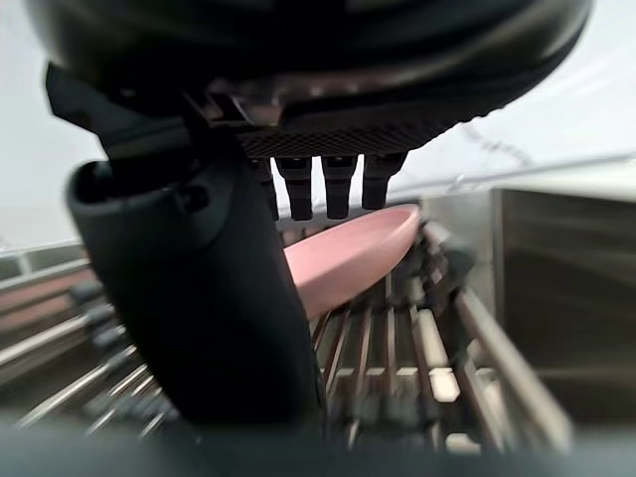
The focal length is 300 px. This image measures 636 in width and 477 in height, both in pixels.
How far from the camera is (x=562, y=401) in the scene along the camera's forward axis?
5.97 inches

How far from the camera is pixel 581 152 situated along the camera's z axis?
1.237ft

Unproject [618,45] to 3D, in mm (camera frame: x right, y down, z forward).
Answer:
(362, -240, 349)

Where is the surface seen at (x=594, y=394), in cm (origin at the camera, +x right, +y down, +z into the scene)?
(12.7, 7.1, 13.6)

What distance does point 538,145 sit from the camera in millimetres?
387

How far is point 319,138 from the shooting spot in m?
0.070

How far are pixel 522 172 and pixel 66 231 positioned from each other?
0.828 meters

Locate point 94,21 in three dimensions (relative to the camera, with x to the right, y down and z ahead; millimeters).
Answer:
(-30, -30, 39)

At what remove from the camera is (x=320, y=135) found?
6.8 centimetres

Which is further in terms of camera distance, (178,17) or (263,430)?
(263,430)

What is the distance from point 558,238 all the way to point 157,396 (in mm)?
231

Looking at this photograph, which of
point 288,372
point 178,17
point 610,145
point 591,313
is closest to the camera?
point 178,17

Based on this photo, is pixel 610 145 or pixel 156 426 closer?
pixel 156 426

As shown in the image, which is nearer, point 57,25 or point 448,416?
point 57,25

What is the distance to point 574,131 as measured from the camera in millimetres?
375

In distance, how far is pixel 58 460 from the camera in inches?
1.59

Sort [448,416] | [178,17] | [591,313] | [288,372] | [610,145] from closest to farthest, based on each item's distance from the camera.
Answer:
[178,17] < [288,372] < [448,416] < [591,313] < [610,145]

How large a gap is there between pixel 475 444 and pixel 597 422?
0.254 feet

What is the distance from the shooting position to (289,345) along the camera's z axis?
0.068 meters

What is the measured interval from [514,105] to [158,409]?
1.572 feet

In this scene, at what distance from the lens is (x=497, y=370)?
0.099 metres

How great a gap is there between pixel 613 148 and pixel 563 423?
18.05 inches

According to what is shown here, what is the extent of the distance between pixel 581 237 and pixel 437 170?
283 mm
